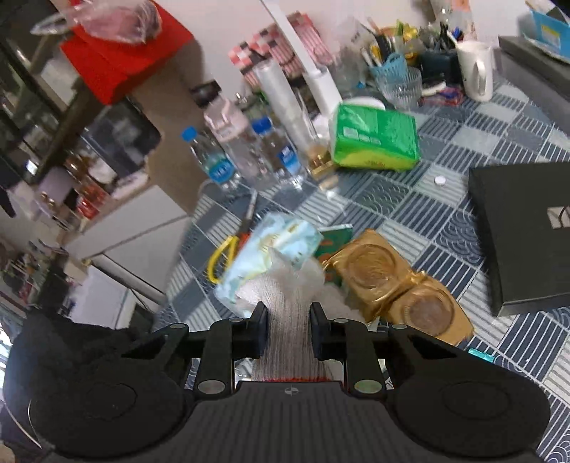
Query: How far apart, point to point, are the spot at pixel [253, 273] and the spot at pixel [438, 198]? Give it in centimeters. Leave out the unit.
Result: 29.1
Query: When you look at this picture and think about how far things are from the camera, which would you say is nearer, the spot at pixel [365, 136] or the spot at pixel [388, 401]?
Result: spot at pixel [388, 401]
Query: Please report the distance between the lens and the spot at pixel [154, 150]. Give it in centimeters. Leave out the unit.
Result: 64.3
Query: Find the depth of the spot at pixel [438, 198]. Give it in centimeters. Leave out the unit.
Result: 35.5
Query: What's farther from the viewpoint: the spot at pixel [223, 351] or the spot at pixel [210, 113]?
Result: spot at pixel [210, 113]
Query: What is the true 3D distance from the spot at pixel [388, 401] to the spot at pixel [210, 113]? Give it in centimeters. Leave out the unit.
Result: 50.0
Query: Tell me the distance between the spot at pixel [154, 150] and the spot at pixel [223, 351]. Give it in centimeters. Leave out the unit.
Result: 73.4
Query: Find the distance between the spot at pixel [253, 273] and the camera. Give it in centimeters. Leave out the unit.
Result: 34.7
